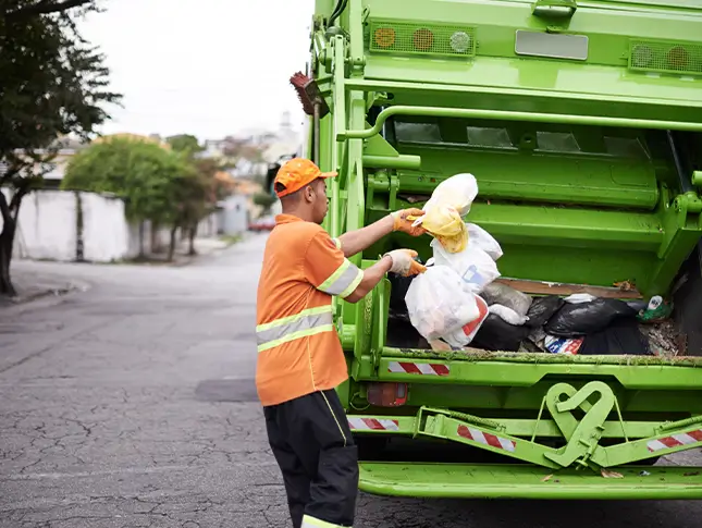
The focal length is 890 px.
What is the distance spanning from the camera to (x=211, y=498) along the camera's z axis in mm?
4715

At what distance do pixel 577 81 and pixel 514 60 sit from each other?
0.36 metres

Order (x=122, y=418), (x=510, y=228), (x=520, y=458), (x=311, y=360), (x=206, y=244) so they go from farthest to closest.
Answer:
(x=206, y=244), (x=122, y=418), (x=510, y=228), (x=520, y=458), (x=311, y=360)

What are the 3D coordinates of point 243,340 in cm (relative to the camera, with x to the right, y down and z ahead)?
(-137, 97, 1133)

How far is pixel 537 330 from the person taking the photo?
4.60 metres

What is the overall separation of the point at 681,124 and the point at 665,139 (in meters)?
1.27

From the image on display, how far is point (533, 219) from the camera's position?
4.69m

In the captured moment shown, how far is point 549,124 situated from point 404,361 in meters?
1.80

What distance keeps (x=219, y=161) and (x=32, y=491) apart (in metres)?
33.6

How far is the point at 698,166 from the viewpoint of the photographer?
4695mm

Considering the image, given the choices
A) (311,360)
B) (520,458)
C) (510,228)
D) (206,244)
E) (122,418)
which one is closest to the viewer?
(311,360)

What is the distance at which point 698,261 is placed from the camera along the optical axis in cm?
464

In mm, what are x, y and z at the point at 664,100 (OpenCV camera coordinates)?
(1589, -828, 4523)

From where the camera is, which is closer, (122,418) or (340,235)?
(340,235)

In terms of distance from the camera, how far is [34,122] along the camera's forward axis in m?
13.7

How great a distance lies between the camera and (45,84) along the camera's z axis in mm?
13688

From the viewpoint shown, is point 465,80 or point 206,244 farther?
point 206,244

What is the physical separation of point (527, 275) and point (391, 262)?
1678 mm

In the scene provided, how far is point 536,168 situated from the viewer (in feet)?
16.0

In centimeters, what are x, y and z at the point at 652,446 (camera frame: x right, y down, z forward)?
(130, 79, 384)

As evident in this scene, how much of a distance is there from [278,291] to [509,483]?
4.12ft

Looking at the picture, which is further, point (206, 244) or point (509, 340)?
point (206, 244)

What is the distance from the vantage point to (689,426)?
392 centimetres
